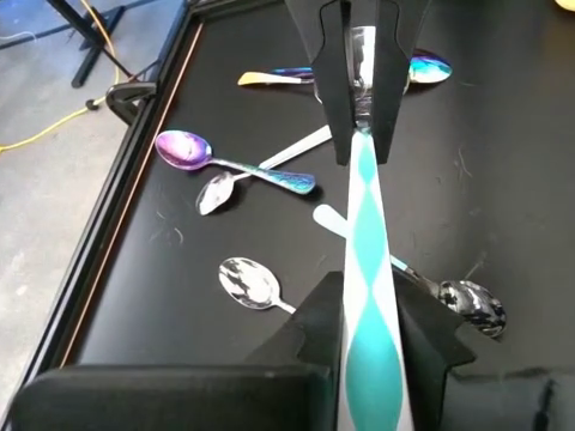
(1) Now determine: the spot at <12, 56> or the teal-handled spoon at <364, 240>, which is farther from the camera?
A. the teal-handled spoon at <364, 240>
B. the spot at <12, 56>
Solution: B
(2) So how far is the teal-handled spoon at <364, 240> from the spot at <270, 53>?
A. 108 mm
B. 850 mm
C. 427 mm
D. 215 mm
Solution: C
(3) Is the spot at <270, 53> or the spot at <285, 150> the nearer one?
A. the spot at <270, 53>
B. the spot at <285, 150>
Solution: B
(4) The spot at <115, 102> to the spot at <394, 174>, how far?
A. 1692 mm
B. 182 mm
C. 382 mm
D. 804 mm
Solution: C
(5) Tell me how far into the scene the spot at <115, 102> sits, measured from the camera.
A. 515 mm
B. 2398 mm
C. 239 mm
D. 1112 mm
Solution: A
